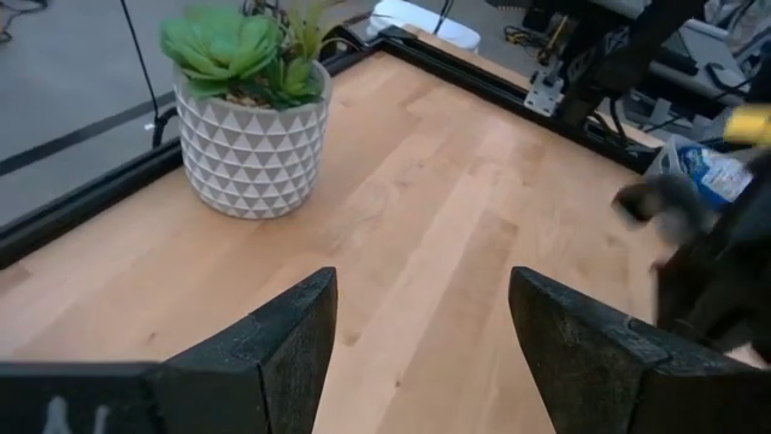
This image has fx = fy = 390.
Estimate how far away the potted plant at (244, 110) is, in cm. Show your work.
Actual size: about 12.0 cm
Endpoints: (179, 114), (327, 107)
Size in the image = sqrt((327 - 179)^2 + (114 - 107)^2) = 148 px
Distance = focal length * actual size / size in the image = 390 * 12.0 / 148 = 31.6 cm
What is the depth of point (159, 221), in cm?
35.4
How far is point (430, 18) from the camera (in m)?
1.445
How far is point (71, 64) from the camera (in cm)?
184.8
